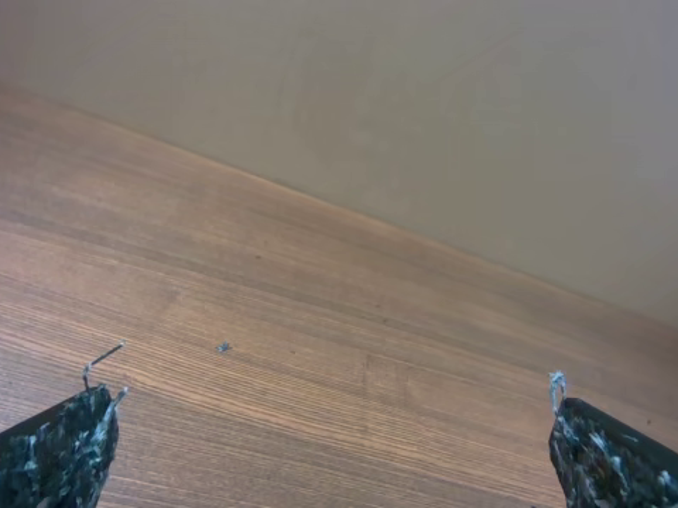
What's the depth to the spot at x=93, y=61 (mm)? 553
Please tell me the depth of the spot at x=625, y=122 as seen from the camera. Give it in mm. 567
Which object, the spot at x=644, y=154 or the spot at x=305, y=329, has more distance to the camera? spot at x=644, y=154
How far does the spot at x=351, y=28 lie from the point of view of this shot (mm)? 527
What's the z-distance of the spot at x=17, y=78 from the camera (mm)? 565
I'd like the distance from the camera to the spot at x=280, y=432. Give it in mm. 294
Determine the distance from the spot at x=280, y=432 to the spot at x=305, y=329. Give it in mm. 107
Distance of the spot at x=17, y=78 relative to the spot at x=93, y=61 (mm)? 104
